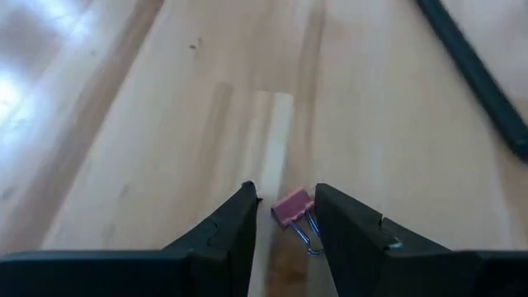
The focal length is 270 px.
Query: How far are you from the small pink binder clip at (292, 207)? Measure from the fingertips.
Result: 5 mm
